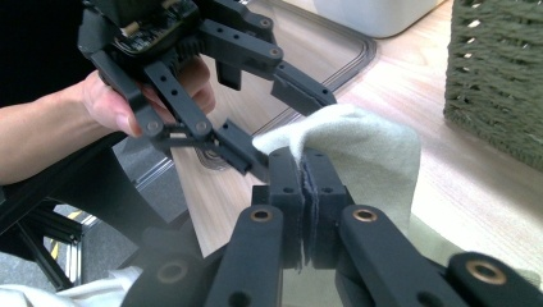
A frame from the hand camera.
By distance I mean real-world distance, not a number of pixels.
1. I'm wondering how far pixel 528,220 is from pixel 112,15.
~9.1 inches
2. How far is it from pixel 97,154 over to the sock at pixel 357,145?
~13.8 inches
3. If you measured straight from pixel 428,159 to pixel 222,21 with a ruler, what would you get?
~6.2 inches
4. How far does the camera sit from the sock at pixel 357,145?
~4.6 inches
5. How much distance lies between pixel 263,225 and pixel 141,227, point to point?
~18.2 inches
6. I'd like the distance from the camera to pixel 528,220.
~5.6 inches
